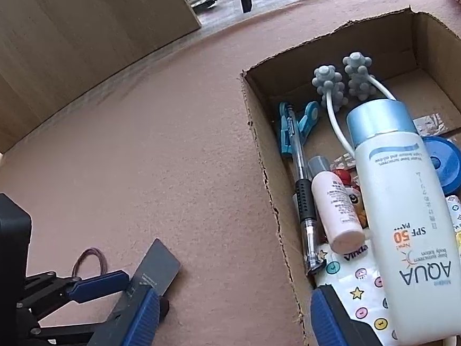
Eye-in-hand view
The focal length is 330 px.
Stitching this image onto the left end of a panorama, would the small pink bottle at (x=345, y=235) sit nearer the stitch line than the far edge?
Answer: yes
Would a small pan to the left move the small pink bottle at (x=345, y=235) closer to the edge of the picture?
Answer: yes
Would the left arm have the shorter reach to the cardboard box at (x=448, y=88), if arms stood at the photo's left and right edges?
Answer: no
